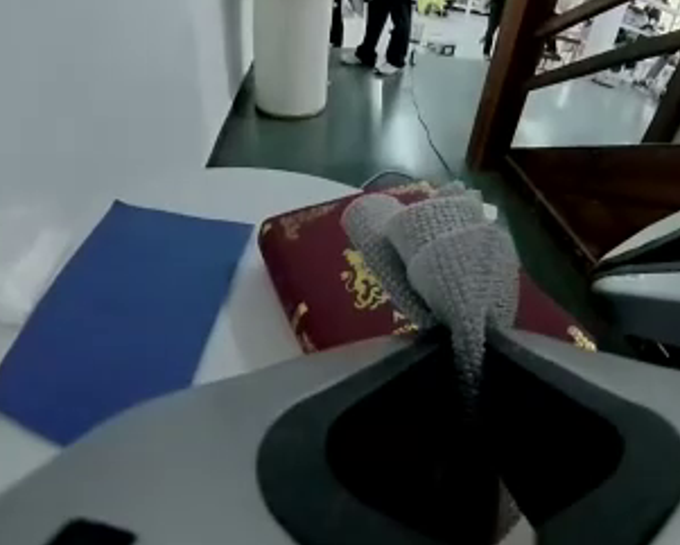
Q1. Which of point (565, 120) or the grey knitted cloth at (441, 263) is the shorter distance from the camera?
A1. the grey knitted cloth at (441, 263)

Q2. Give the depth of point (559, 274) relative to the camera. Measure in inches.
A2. 43.5 in

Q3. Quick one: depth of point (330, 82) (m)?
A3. 2.122 m

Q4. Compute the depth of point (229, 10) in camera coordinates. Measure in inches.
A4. 54.3 in

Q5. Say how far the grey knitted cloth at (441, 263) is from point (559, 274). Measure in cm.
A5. 125.8 cm

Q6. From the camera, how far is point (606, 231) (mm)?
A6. 927 mm

